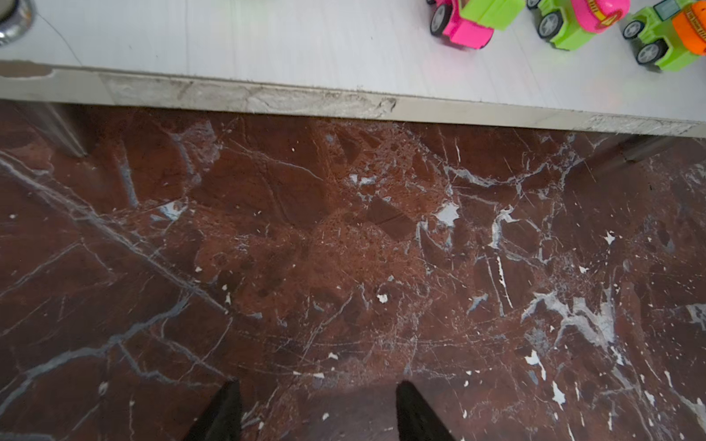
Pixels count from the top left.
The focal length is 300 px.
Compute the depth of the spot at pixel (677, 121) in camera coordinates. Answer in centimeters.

around 23.5 centimeters

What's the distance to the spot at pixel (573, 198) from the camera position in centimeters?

around 27.2 centimeters

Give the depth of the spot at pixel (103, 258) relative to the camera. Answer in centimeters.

around 12.9 centimeters

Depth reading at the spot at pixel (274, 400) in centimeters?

around 13.6 centimeters

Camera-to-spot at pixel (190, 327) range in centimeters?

around 13.3 centimeters

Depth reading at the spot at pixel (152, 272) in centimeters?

around 13.4 centimeters

